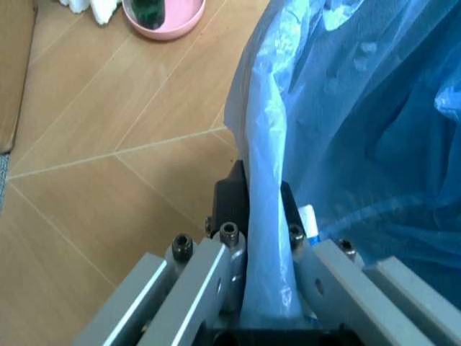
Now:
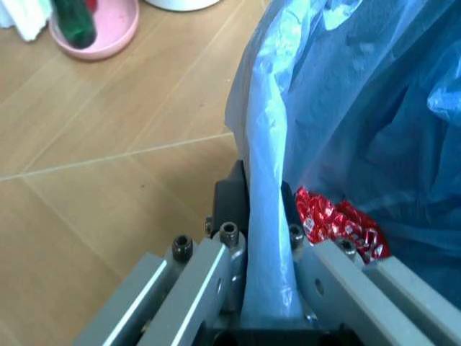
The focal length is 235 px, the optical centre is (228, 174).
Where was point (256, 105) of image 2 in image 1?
moved
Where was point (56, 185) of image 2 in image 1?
[147, 162]
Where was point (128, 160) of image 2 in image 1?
[212, 137]
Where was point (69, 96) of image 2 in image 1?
[146, 76]
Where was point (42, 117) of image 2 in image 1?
[124, 98]
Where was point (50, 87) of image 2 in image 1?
[127, 68]
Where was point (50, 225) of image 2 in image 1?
[147, 200]
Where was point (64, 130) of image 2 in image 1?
[147, 109]
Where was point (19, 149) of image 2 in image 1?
[107, 129]
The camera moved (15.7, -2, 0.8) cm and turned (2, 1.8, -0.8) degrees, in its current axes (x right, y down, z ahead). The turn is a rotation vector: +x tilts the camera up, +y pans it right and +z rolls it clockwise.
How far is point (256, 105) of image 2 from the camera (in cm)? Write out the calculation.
Match in image 1: it moved, so can't triangulate
Depth by eye ≈ 9.3 cm
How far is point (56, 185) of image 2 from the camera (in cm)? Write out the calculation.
Match in image 1: (147, 162)
Lens distortion: small
Without the rotation = (147, 162) rotated by (-2, -1.8, 0.8) degrees = (139, 169)
Shift in x = 139 − 56 = 83 px
Pixels from centre = 139 − 228 = -89 px
Depth = (focal length × move right − pixels from centre × move ahead) / shift = (235 × 15.7 − (-89) × 0.8) / 83 = (3689.5 − (-71.2)) / 83 = 3760.7 / 83 = 45.3 cm
